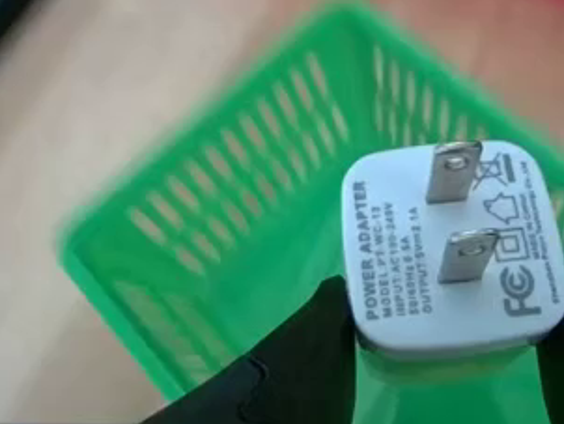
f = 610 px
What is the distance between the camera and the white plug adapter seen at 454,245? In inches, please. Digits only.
3.2
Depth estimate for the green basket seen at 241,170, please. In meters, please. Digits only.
0.191
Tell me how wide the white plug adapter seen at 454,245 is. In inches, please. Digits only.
1.3
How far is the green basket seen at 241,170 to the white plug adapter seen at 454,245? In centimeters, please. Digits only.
12.4
